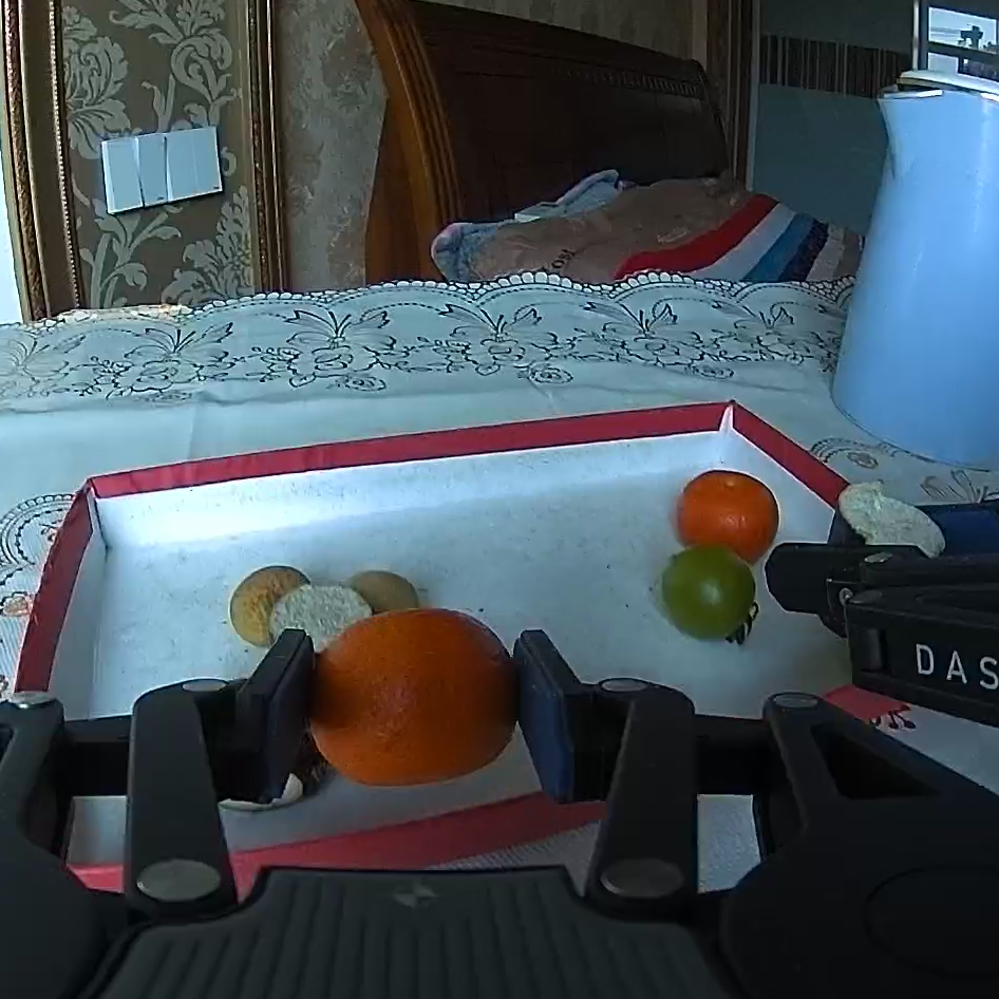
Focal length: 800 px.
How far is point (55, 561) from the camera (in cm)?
26.2
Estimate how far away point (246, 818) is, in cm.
20.1
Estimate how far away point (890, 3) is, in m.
2.589
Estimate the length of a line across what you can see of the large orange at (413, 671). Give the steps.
Physical size ≈ 3.1 cm
Edge pixels: (413, 609), (413, 784)
Size in pixels = 784 − 609 = 175 px
